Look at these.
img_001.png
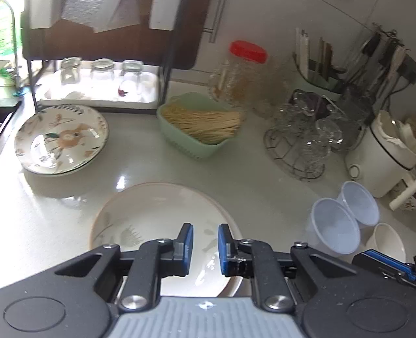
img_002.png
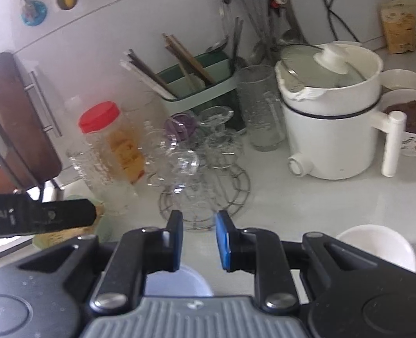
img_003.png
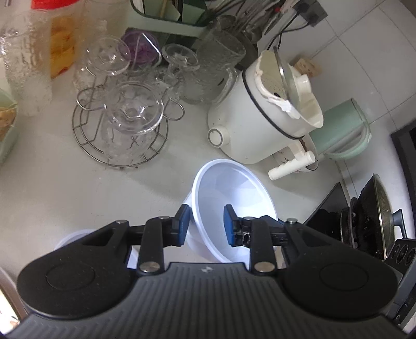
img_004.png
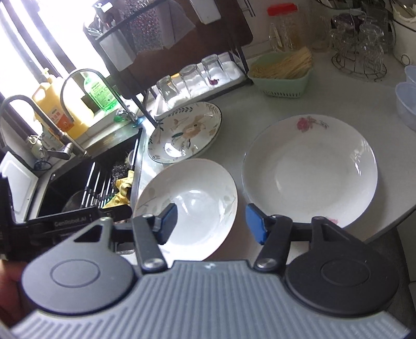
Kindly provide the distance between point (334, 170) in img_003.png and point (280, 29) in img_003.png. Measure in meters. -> 0.605
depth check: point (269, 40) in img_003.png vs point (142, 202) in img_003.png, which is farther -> point (269, 40) in img_003.png
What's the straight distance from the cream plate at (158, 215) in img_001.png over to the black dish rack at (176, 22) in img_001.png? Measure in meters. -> 0.325
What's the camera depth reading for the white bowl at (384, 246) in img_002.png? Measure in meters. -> 0.313
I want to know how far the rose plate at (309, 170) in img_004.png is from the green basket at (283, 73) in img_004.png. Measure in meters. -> 0.212
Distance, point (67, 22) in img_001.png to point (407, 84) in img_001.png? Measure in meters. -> 1.125
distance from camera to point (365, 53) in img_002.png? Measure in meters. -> 0.401
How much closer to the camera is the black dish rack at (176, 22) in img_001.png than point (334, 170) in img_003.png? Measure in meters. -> 0.349
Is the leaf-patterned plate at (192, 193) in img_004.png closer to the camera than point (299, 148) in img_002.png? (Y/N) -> Y
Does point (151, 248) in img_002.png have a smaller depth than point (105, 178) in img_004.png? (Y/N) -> Y
